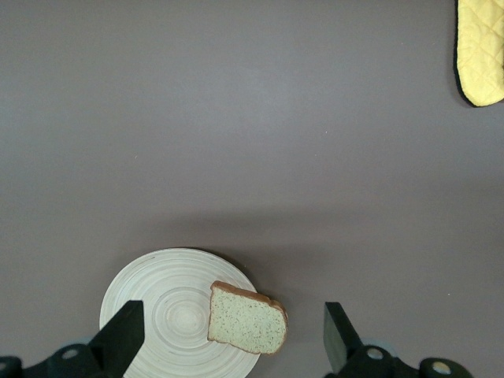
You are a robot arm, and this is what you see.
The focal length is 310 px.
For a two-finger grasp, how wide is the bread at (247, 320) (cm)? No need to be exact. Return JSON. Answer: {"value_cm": 14}
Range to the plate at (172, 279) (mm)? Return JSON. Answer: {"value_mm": 558}
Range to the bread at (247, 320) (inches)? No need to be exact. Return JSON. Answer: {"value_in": 21}
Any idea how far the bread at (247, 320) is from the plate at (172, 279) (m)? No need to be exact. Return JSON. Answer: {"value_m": 0.16}
